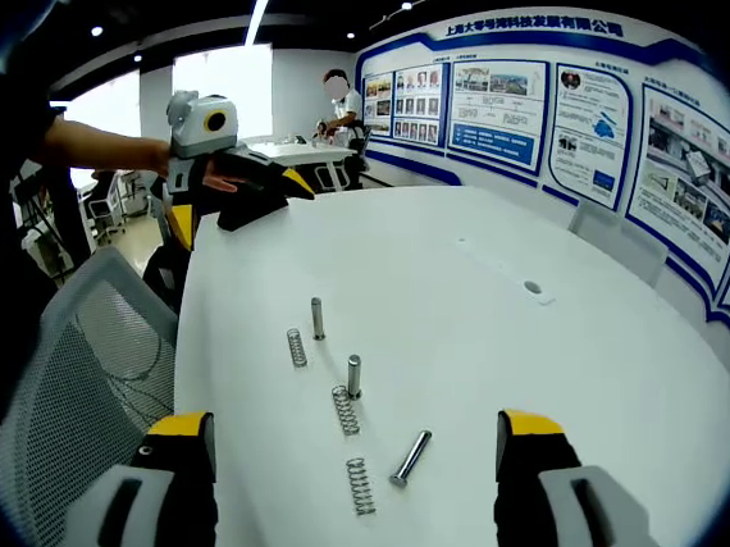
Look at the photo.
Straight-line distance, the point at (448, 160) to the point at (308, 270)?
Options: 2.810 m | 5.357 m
2.810 m
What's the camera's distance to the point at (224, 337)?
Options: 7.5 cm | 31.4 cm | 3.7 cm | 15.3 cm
31.4 cm
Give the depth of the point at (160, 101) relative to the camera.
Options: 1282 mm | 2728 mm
2728 mm
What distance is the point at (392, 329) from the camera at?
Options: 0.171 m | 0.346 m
0.346 m
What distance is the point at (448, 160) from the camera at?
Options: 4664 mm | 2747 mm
2747 mm
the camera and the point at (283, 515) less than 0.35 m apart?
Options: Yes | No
Yes
